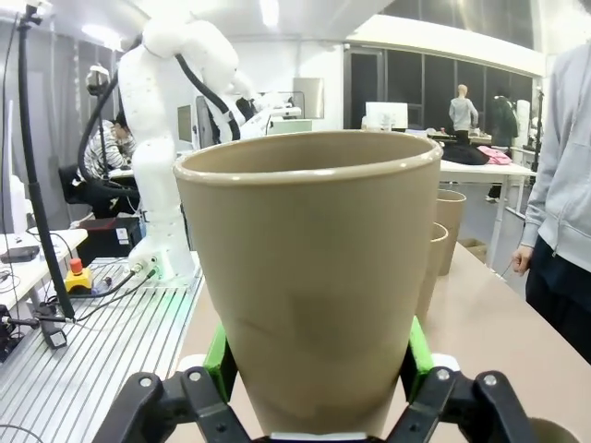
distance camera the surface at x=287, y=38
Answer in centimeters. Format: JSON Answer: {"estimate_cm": 530.1}
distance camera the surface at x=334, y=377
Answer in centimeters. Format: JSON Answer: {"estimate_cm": 8.5}
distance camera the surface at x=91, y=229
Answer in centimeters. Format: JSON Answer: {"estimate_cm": 206.2}
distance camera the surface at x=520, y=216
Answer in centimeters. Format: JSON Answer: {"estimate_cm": 354.6}
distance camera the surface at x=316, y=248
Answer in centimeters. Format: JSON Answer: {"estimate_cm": 6.5}
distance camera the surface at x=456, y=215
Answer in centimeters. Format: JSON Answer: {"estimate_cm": 57.8}
